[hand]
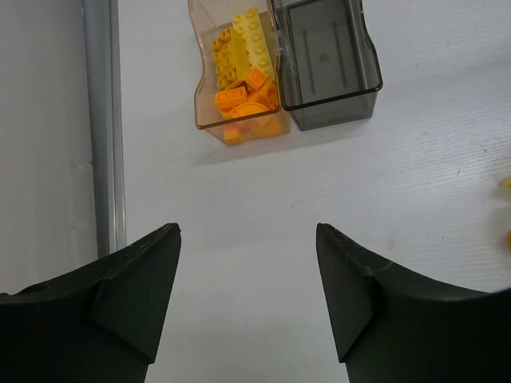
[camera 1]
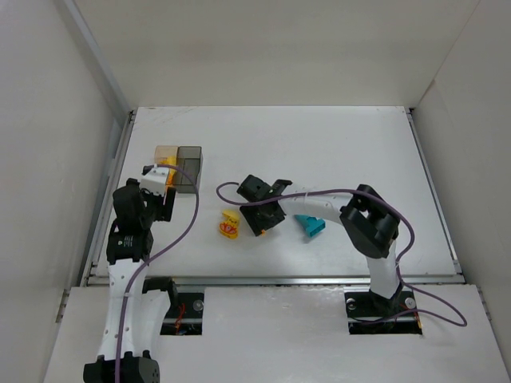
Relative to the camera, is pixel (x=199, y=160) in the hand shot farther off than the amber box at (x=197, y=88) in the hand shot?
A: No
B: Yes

B

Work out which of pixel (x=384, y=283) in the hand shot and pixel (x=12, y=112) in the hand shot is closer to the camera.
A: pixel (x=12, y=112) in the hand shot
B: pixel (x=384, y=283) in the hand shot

B

